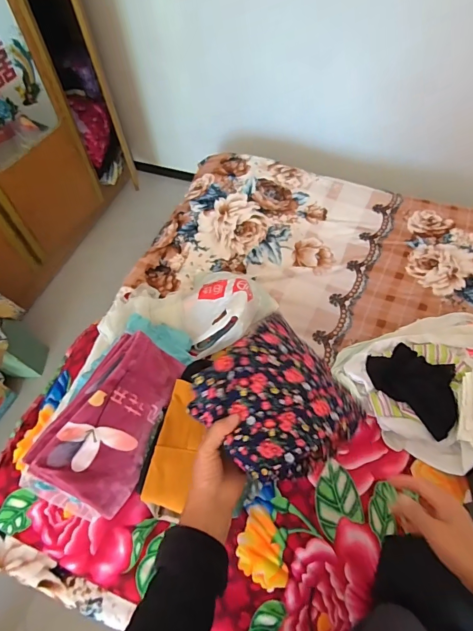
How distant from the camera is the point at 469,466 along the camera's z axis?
82.1 cm

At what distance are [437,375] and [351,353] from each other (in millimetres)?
238

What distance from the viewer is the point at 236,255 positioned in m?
1.25

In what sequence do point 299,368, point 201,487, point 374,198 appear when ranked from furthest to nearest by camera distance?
point 374,198 > point 299,368 > point 201,487

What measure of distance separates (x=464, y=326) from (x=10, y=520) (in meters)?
1.17

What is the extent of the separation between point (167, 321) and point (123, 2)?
1397mm

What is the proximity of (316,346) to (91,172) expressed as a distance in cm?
129.5

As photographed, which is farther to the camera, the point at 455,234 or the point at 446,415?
the point at 455,234

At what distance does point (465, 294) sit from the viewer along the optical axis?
1.17 meters

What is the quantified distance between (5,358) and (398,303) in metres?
1.34

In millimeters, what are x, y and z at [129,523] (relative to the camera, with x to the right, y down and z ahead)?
(-227, 442, 807)

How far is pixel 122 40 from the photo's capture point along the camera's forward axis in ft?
5.38

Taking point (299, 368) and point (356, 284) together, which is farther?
point (356, 284)

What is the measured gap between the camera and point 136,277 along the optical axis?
3.961 ft

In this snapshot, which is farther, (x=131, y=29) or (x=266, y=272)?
(x=131, y=29)

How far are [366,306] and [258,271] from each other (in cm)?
35.0

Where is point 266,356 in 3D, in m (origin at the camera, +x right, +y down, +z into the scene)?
(0.040, 0.055, 0.508)

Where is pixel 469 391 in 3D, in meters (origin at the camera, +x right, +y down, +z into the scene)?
(0.517, 0.169, 0.839)

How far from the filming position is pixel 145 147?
201.4cm

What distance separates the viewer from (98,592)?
2.732 ft

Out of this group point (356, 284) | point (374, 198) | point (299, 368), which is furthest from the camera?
point (374, 198)

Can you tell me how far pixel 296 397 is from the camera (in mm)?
477

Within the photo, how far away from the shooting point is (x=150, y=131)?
1965mm
